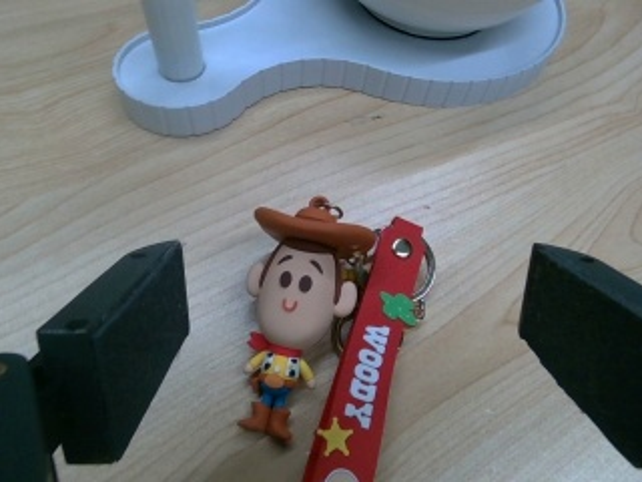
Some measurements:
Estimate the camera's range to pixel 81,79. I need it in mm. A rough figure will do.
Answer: 201 millimetres
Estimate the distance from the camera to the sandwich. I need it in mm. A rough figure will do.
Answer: Sandwich not found
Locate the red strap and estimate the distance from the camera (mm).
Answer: 372,352, 140 millimetres
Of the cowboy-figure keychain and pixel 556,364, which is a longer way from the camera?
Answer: The cowboy-figure keychain
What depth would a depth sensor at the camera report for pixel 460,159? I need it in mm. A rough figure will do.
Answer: 200 millimetres
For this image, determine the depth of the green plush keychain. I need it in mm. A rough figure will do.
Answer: Not in this picture
